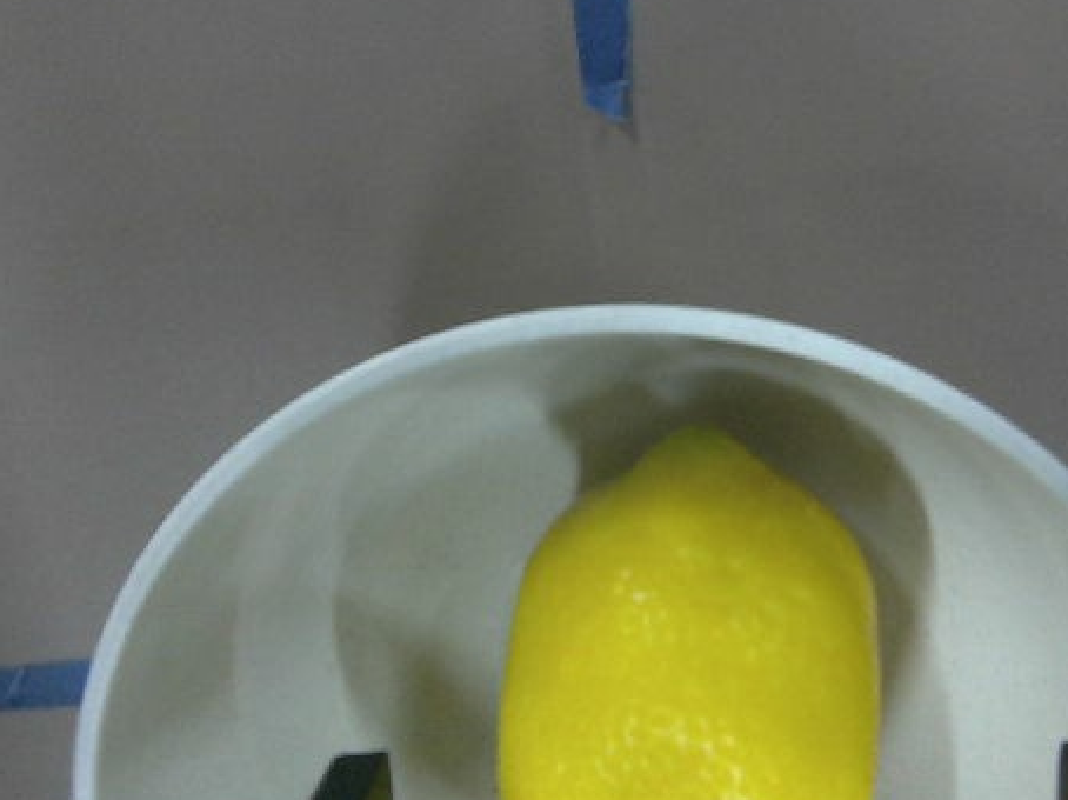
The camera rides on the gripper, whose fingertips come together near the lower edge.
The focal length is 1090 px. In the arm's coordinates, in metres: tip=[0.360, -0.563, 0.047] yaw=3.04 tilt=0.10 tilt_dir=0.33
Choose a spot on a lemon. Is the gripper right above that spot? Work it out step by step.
Lemon: at (690, 700)
Where the gripper would land: (718, 772)
Error right in the picture ≈ -0.003 m
Error up in the picture ≈ 0.014 m
Picture right, in the arm's axes = (cos(yaw), sin(yaw)) = (cos(3.04), sin(3.04)) = (-0.995, 0.101)
Picture up, in the arm's axes = (-sin(yaw), cos(yaw)) = (-0.101, -0.995)
Move = error right * picture right + error up * picture up = -0.003 * (-0.995, 0.101) + 0.014 * (-0.101, -0.995) = (0.002, -0.014) m
Goal = tip + move = (0.360, -0.563) + (0.002, -0.014) = (0.362, -0.577) m
Length of the move = sqrt(0.002^2 + (-0.014)^2) = 0.014 m
Lined up (within 0.02 m)? 0.014 < 0.02, so yes
